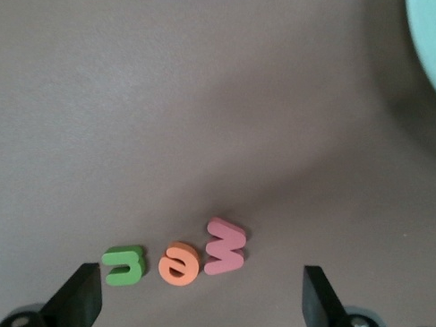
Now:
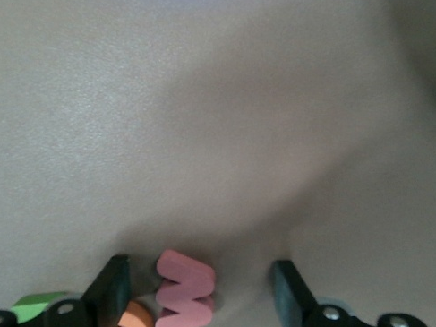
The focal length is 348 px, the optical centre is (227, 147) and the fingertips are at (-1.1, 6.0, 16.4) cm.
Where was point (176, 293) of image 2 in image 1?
[219, 246]
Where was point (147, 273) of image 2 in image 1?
[199, 232]
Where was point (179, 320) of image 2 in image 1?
[221, 264]
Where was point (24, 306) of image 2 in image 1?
[113, 253]
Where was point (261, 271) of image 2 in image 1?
[278, 231]
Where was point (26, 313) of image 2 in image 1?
[114, 258]
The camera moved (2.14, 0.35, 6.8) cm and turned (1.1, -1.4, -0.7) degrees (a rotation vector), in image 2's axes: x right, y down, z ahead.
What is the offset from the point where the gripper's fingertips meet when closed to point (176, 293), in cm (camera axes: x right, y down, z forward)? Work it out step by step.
Match in image 1: (219, 246)
Lens distortion: small
With the camera's turn undone = (219, 246) rotated by (-1.1, 1.4, 0.7) degrees = (226, 253)
Parallax in x = 226 - 176 = 50 px
Pixels from centre = 226 - 227 = -1 px
Depth = (focal length * move right - pixels from centre * move ahead) / parallax = (348 * 2.14 - (-1) * 6.8) / 50 = (744.72 - (-6.8)) / 50 = 751.52 / 50 = 15.0 cm
Right of the camera = (x - centre x) * depth / focal length = (176 - 227) * 15.0 / 348 = -2.2 cm
Down from the camera = (y - centre y) * depth / focal length = (293 - 147) * 15.0 / 348 = 6.3 cm
From the fingertips = (right, down, depth) - fingertips = (-2.2, 6.3, 15.0) - (-1.1, 6.0, 16.4) = (-1.1, 0.3, -1.4) cm
Between the fingers? yes
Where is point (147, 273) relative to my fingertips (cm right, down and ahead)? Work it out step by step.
Match in image 1: (199, 232)
Lens distortion: small
With the camera's turn undone = (199, 232) rotated by (-1.1, 1.4, 0.7) degrees = (206, 239)
Parallax in x = 206 - 147 = 59 px
Pixels from centre = 206 - 227 = -21 px
Depth = (focal length * move right - pixels from centre * move ahead) / parallax = (348 * 2.14 - (-21) * 6.8) / 59 = (744.72 - (-142.8)) / 59 = 887.52 / 59 = 15.0 cm
Right of the camera = (x - centre x) * depth / focal length = (147 - 227) * 15.0 / 348 = -3.4 cm
Down from the camera = (y - centre y) * depth / focal length = (273 - 147) * 15.0 / 348 = 5.4 cm
From the fingertips = (right, down, depth) - fingertips = (-3.4, 5.4, 15.0) - (-1.1, 6.0, 16.4) = (-2.3, -0.6, -1.4) cm
Between the fingers? maybe
